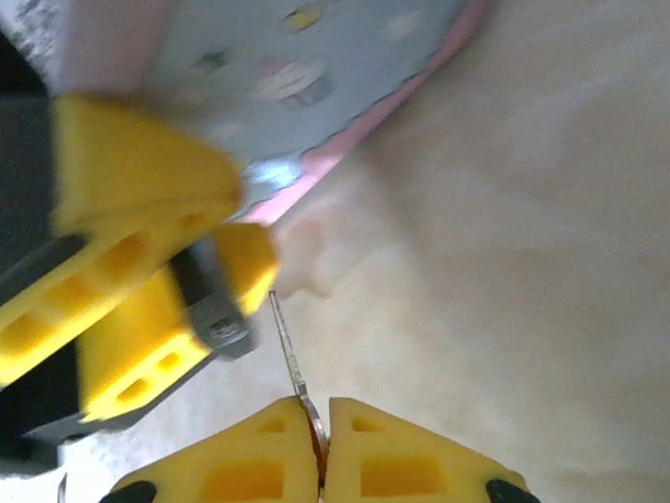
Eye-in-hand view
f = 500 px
Operator: Which is closer to the camera if you compare the spot at pixel (318, 337) and the tiny dark grey metal padlock near (212, 304)?
Robot: the tiny dark grey metal padlock near (212, 304)
Operator: So how far away from us is the pale blue rectangular cartoon tin near (324, 30) in this picture, in mm? Roughly is fine. Spell it out.
Robot: ninety-seven millimetres
Operator: How far does the spot at pixel (181, 374) lie from the point of view of this shot, in mm? Roughly is fine. Spell it out.
Robot: one hundred forty-one millimetres
Operator: Checking: how far is the spot at pixel (281, 47) from my camera right now, in mm? Roughly is fine. Spell it out.
Robot: ninety-eight millimetres
Operator: What's the depth to the spot at pixel (208, 30), in mm? Roughly is fine. Spell it out.
Robot: ninety millimetres
